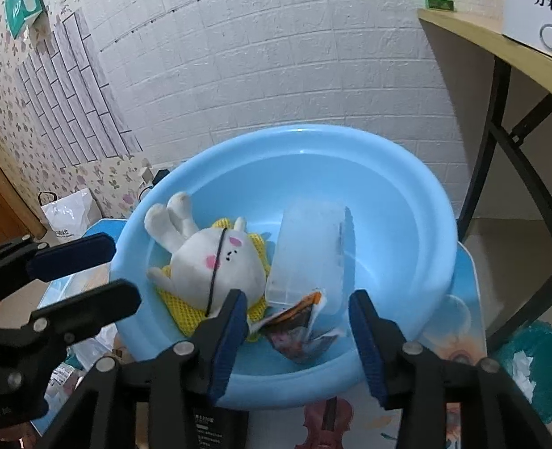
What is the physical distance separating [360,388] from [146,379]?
0.164 m

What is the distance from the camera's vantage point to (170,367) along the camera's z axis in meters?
0.067

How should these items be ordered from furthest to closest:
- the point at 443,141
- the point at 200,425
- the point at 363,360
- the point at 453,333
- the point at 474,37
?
the point at 443,141
the point at 474,37
the point at 453,333
the point at 200,425
the point at 363,360

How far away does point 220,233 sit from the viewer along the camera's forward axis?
0.226 m

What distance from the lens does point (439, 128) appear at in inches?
23.28

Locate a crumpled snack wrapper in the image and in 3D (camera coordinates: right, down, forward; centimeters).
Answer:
(296,329), at (1.3, 6.9, 17.0)

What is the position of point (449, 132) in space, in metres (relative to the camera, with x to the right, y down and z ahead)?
(0.451, -0.247, 0.588)

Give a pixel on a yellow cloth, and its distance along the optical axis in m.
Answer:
[176,306], 0.194 m

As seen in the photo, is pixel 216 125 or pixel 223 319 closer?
pixel 223 319

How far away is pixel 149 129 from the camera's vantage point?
2.631 ft

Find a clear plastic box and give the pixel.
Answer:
[310, 248]

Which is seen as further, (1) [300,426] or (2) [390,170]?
(2) [390,170]

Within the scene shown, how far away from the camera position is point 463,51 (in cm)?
42.4

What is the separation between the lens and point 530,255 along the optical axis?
64.1cm

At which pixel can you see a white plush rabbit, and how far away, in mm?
[216,258], 207 mm

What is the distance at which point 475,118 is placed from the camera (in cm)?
53.3

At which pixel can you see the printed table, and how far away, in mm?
(464, 311), 186 mm

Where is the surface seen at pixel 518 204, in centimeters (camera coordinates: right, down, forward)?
(82.7, -6.9, 66.4)

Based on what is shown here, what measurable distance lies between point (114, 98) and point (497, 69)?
41.53 inches

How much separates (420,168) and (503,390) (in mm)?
172

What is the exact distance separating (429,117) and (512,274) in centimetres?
58.2

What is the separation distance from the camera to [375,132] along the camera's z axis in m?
0.654
